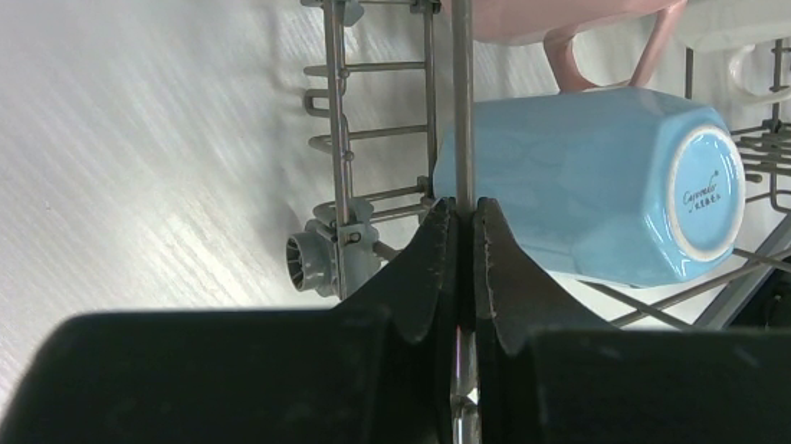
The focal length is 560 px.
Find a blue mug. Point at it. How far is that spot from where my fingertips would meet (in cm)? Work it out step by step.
Where the fingertips would meet: at (466, 214), depth ~ 14.9 cm
Blue mug: at (617, 183), depth ~ 18.5 cm
Ahead = object depth - fingertip depth = 18.5 - 14.9 = 3.6 cm
Right of the fingertips ~ 5.0 cm
Down from the fingertips ~ -0.5 cm
Straight-line distance = sqrt(ahead**2 + right**2 + down**2) = sqrt(3.6**2 + 5.0**2 + (-0.5)**2) = 6.2 cm
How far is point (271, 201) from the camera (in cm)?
26.5
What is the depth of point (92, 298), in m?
0.230
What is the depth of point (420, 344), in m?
0.041
